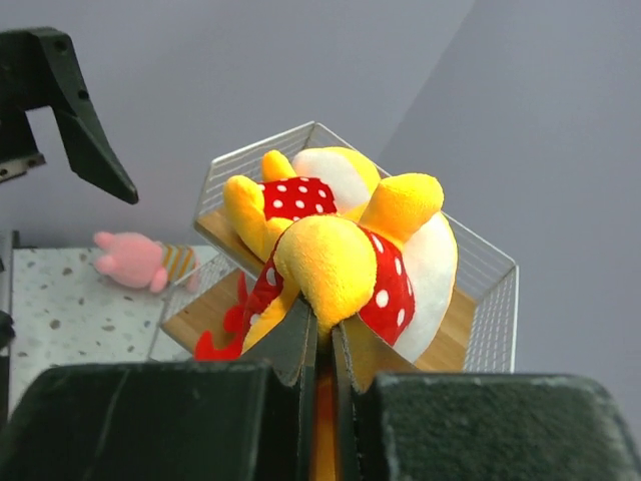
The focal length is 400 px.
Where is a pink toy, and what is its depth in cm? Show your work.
Position in the image: (138, 263)
Edges: (137, 287), (149, 239)
Apparent size = √((149 − 137)² + (287 − 239)²) = 49 px
Physical size ≈ 9.5 cm
Depth = focal length × physical size ÷ apparent size = 400 × 9.5 ÷ 49 = 77.6 cm
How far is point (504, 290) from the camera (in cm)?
45.4
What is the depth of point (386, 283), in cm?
15.0
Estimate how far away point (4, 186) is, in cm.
66.2
